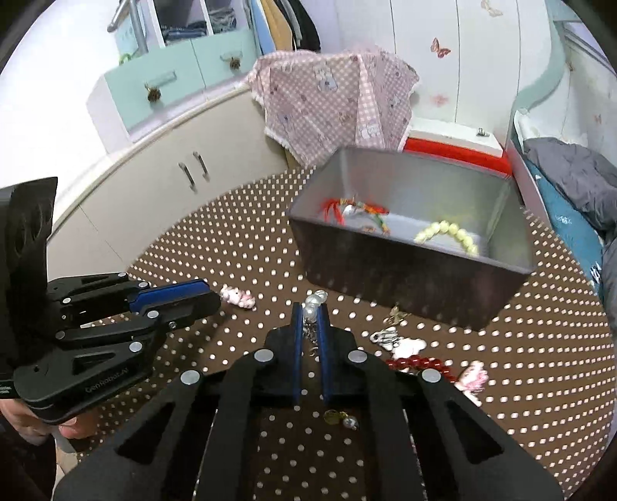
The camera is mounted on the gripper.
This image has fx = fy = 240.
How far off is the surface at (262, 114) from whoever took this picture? 91.9 cm.
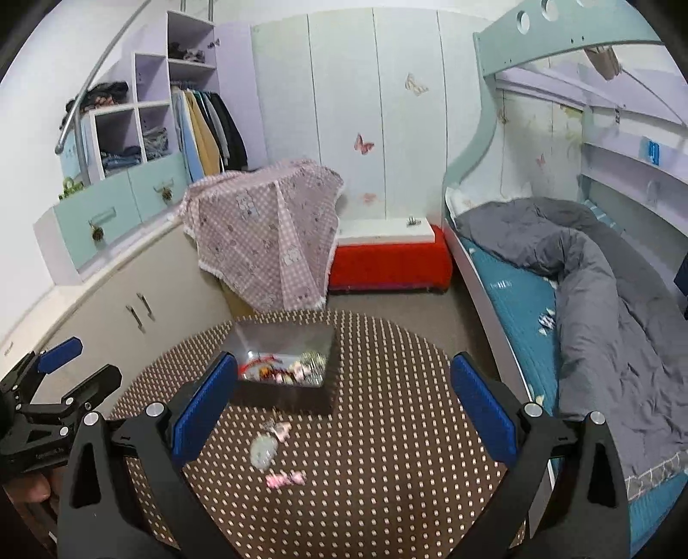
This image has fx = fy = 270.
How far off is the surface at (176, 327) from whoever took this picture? 94.9 cm.
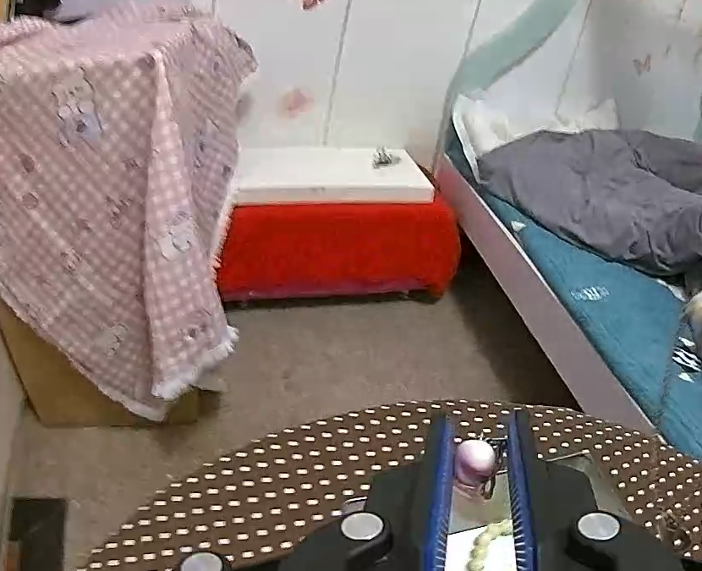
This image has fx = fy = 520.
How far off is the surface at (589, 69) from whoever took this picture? 160.2 cm.
